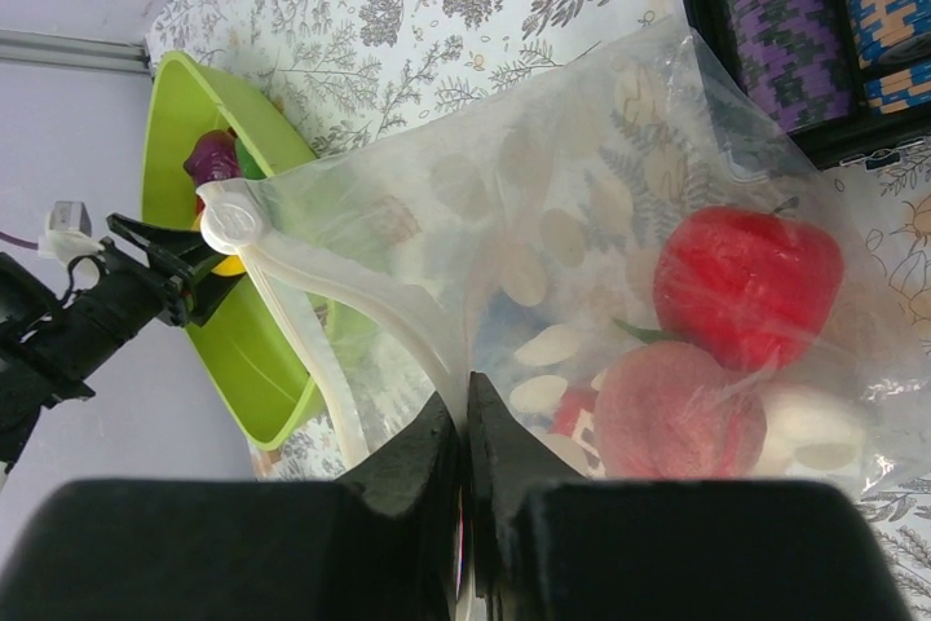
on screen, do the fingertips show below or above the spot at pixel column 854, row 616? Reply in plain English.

In the image, the fingertips are above the spot at pixel column 854, row 616.

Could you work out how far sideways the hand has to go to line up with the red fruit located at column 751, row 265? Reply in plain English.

The off-center distance of the red fruit located at column 751, row 265 from the gripper centerline is 12.3 cm to the right.

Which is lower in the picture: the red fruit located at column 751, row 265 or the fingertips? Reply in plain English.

The fingertips are lower in the picture.

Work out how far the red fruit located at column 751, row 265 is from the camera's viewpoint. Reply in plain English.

The camera sees the red fruit located at column 751, row 265 at a depth of 24.2 cm.

